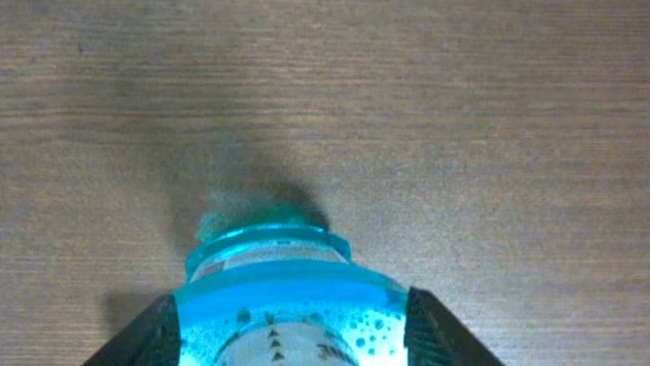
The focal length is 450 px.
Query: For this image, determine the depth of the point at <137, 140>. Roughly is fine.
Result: about 9 inches
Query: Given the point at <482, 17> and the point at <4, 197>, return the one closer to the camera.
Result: the point at <4, 197>
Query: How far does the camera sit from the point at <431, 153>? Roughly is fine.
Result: about 10 inches
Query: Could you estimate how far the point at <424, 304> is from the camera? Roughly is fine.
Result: about 4 inches
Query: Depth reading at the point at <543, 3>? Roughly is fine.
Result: about 10 inches
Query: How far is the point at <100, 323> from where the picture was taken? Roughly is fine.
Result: about 9 inches
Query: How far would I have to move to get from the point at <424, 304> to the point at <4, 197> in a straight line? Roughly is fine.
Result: about 9 inches
